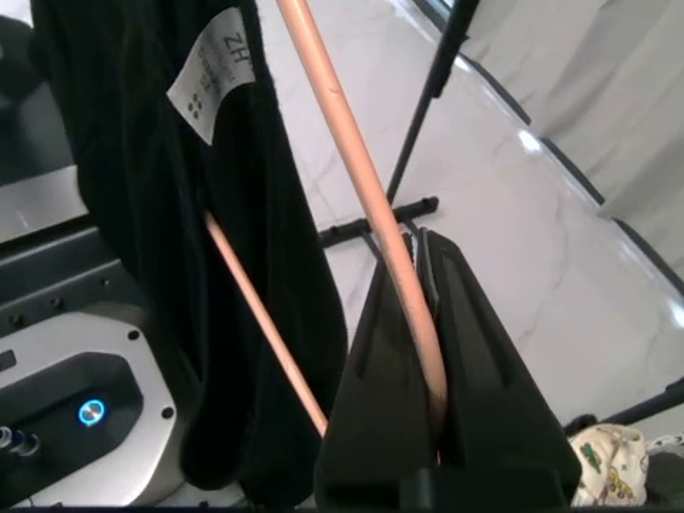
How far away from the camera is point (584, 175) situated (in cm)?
157.1

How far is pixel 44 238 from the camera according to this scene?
0.353m

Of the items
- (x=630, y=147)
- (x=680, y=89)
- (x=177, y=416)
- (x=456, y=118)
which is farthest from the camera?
(x=456, y=118)

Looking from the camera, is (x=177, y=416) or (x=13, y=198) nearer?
(x=177, y=416)

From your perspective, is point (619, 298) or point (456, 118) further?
point (456, 118)

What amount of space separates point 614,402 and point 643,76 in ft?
3.197

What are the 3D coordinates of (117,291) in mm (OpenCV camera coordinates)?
(-170, 27, 364)

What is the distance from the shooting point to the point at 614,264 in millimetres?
1416

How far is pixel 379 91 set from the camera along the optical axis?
1.678 meters

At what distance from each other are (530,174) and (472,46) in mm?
639

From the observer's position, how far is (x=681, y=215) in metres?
1.350

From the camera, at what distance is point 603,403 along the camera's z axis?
114.9 centimetres

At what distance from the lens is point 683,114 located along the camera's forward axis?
1248 mm

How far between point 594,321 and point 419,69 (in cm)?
113.7

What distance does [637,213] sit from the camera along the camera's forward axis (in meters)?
1.446

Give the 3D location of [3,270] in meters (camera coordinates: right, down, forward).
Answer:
(-0.237, 0.010, 0.342)

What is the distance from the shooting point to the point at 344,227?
126.5 centimetres

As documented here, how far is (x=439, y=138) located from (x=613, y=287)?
750 mm

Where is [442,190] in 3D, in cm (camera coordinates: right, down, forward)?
(32.7, -21.3, 147.3)

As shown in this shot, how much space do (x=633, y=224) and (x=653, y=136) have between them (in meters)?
0.293

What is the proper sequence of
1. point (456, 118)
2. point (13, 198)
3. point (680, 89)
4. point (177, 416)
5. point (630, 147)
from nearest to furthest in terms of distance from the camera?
point (177, 416), point (13, 198), point (680, 89), point (630, 147), point (456, 118)

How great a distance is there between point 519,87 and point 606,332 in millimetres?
972

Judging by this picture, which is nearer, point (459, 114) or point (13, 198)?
point (13, 198)
